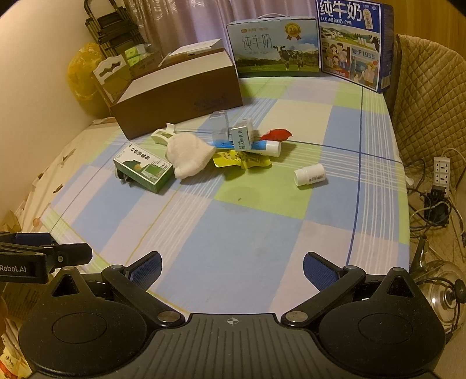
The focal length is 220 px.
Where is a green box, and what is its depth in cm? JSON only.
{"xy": [144, 167], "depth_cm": 38.7}
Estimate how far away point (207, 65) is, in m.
0.631
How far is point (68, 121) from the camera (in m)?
1.339
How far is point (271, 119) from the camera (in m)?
0.469
